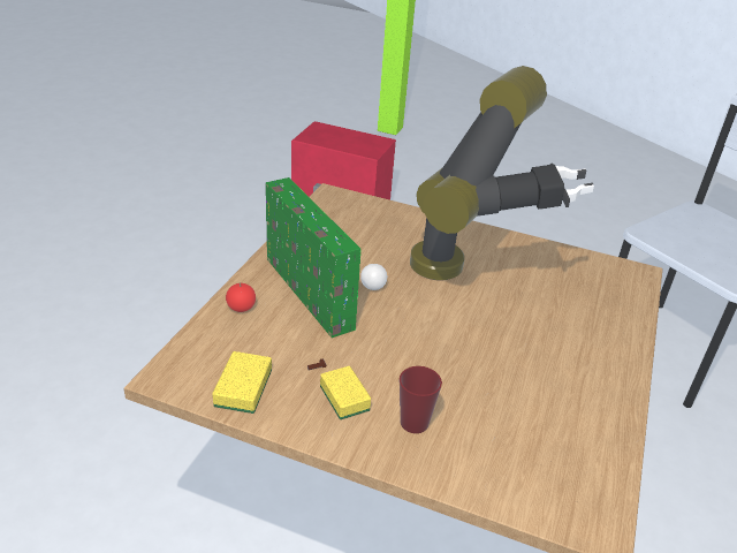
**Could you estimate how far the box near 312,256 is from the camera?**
1.39 metres

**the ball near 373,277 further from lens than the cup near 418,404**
yep

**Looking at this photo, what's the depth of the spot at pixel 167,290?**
2.69 metres

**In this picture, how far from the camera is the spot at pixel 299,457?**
1.20 metres

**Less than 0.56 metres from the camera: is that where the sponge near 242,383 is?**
nope

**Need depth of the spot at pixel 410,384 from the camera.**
1.23 metres

